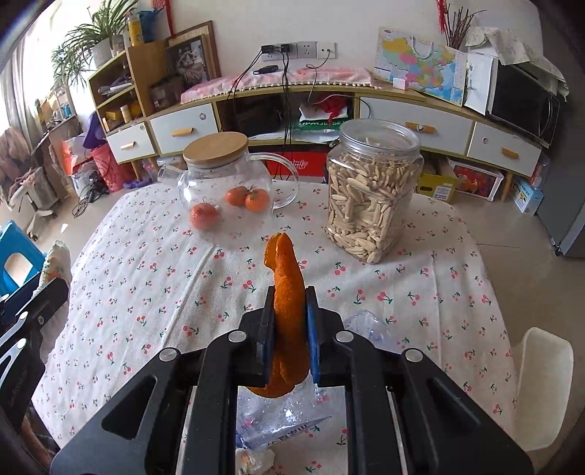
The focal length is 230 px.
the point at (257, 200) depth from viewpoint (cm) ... 32.9
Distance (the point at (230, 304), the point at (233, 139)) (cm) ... 20.3
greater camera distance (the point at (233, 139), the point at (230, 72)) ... point at (230, 72)
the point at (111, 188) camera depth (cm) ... 116.3
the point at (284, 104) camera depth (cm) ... 81.0
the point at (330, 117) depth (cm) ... 75.1
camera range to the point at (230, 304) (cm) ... 24.6
